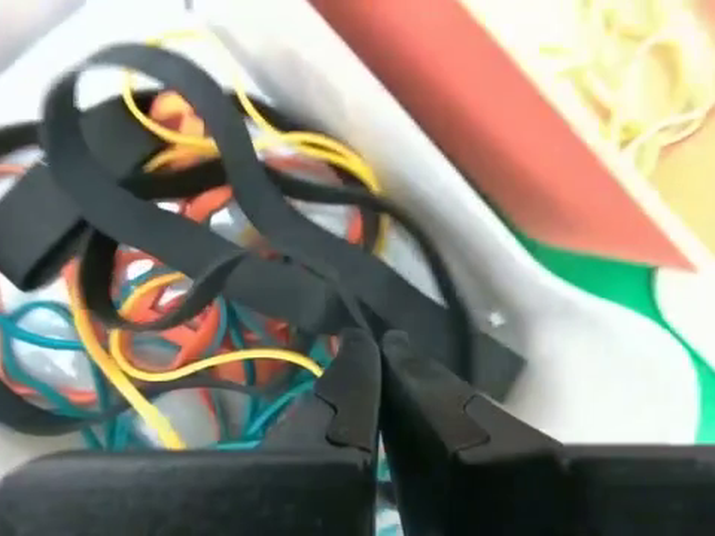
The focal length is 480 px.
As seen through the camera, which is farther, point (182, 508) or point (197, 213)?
point (197, 213)

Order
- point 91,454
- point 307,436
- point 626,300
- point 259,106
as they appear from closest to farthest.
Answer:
point 91,454, point 307,436, point 259,106, point 626,300

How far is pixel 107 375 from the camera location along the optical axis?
12.8 cm

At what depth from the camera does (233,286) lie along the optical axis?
0.13 meters

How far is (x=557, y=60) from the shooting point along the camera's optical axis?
0.19 meters

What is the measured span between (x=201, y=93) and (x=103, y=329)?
0.235ft

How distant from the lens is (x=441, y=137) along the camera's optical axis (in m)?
0.16

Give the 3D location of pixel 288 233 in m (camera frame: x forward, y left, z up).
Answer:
(0.133, 0.019, 0.010)

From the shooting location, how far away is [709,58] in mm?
200

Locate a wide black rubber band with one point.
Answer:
[332, 304]

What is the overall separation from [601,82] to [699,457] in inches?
7.77

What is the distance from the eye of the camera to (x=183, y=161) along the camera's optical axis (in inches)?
5.35

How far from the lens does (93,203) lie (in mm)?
120

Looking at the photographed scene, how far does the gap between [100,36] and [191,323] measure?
0.09m

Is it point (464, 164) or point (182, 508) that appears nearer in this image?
point (182, 508)

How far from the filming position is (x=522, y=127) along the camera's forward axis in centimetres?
11.8

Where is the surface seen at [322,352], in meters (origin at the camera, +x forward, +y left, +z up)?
(0.148, 0.011, -0.026)

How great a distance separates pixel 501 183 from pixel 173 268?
0.10 meters
